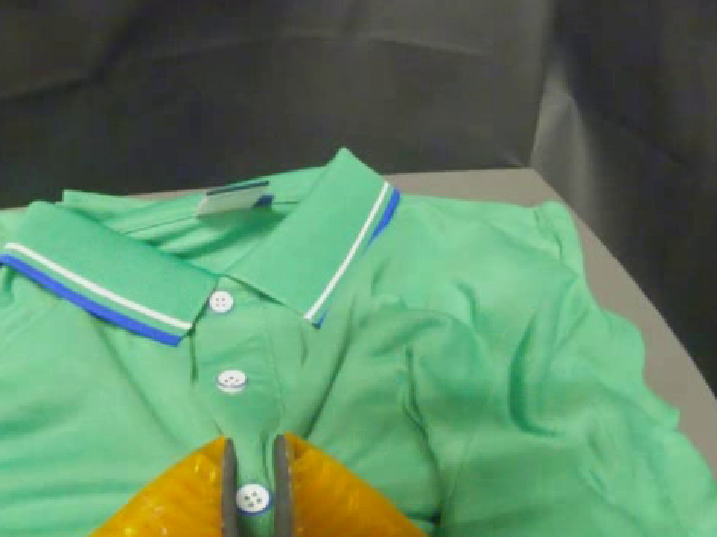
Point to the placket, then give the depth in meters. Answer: (x=238, y=385), 0.155 meters
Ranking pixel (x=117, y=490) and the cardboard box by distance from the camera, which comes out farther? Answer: not in view
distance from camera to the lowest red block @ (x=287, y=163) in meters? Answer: not in view
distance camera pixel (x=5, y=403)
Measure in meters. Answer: roughly 0.124 meters
